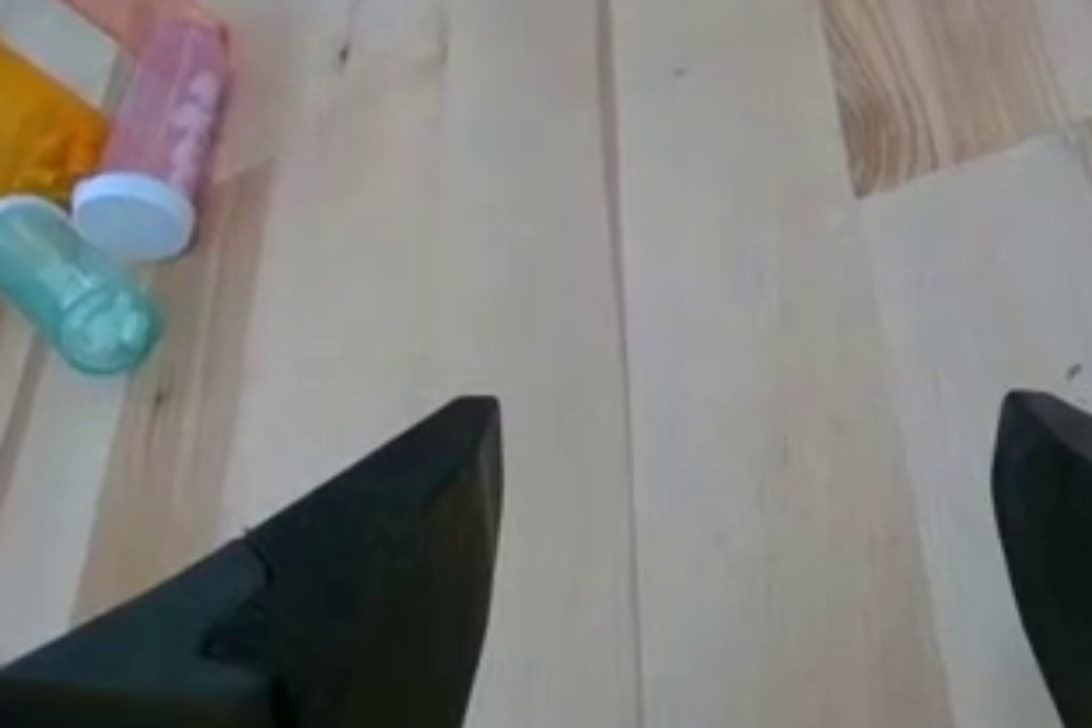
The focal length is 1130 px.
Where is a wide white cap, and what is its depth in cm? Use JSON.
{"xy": [131, 211], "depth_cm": 26.3}
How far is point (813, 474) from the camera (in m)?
0.17
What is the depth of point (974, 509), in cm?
15.1
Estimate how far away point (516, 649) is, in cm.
17.5
